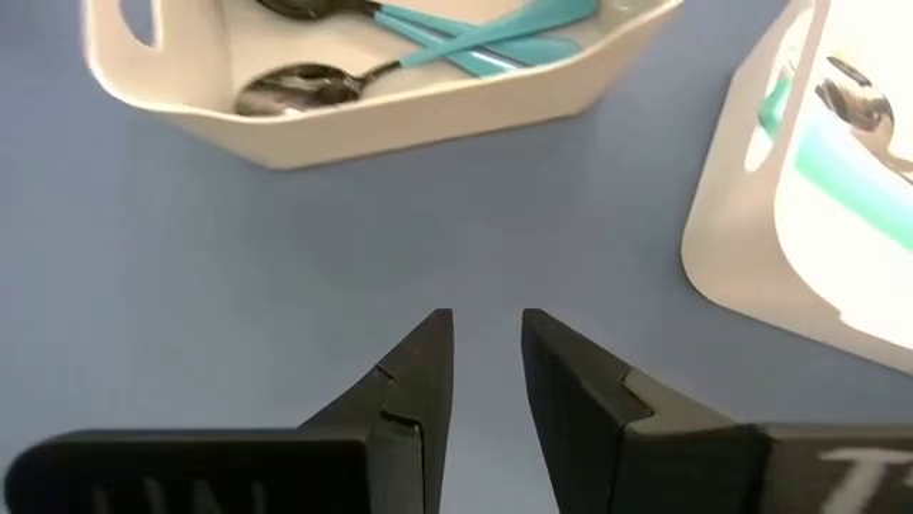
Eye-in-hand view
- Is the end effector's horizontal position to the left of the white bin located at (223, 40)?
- no
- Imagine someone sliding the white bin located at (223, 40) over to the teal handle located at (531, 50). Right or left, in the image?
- right
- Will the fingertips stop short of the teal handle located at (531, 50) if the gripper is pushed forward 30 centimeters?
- no
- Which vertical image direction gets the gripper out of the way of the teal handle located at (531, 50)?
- down
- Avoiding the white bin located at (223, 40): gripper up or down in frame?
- down
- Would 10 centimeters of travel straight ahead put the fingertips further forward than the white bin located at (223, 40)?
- no
